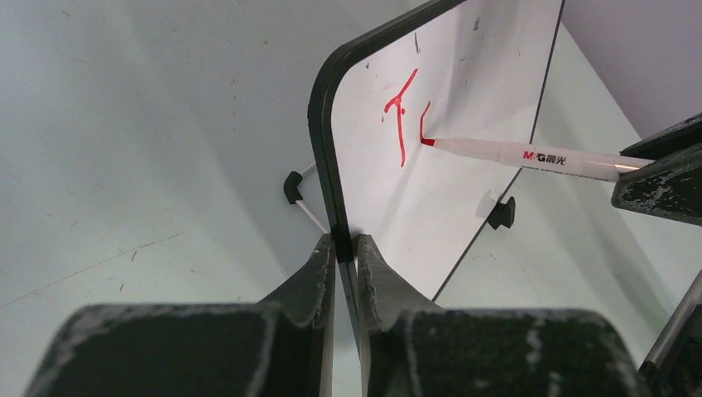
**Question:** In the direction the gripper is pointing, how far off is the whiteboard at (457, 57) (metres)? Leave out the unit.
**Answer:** 0.074

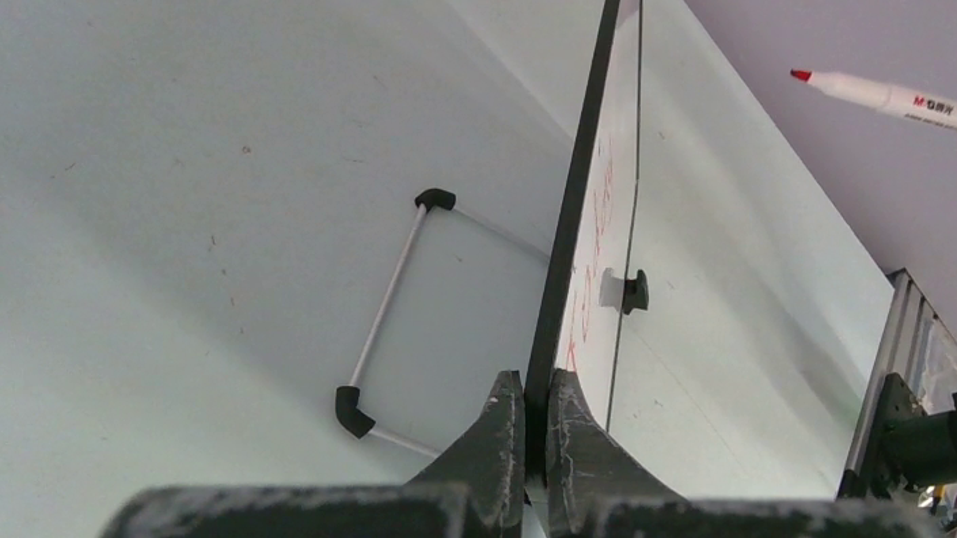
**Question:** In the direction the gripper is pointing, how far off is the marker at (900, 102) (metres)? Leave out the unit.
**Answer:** 0.107

